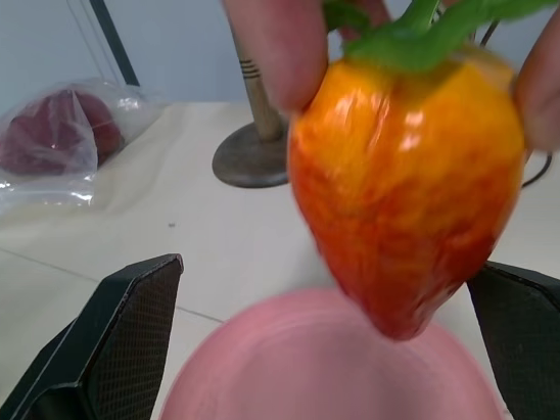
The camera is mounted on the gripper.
The real width of the fruit at pixel (407, 160) is roughly 45 mm.
When the fruit at pixel (407, 160) and the wooden stand at pixel (249, 158) are compared by distance to the camera, the closer is the fruit.
